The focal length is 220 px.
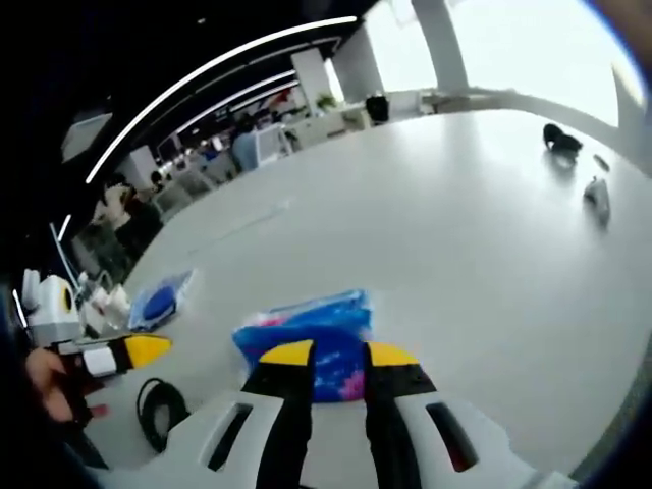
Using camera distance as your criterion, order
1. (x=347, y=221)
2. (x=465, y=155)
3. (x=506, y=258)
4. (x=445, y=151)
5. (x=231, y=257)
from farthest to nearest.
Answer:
(x=445, y=151) > (x=465, y=155) > (x=231, y=257) > (x=347, y=221) > (x=506, y=258)

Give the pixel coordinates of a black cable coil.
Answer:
(158, 408)

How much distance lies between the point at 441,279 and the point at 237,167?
7.438 ft

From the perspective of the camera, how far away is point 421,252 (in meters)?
0.247

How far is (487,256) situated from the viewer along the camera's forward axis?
20.7 cm

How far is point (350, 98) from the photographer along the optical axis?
4496 millimetres

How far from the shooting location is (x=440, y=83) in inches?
77.02

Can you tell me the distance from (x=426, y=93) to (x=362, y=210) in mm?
2743

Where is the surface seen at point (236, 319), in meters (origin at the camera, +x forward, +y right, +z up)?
(0.250, -0.129, -0.093)

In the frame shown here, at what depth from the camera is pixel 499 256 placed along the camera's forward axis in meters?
0.200

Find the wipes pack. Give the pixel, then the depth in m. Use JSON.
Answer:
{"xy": [158, 301], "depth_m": 0.318}

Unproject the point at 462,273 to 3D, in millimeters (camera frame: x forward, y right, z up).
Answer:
(204, 136, -27)

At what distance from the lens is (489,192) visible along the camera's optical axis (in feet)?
0.965

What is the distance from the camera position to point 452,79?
173.6cm

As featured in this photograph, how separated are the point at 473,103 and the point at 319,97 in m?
2.515

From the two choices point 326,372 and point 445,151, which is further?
point 445,151

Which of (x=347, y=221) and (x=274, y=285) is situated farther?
(x=347, y=221)

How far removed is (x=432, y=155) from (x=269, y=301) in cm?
48.6

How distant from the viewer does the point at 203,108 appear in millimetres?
3652
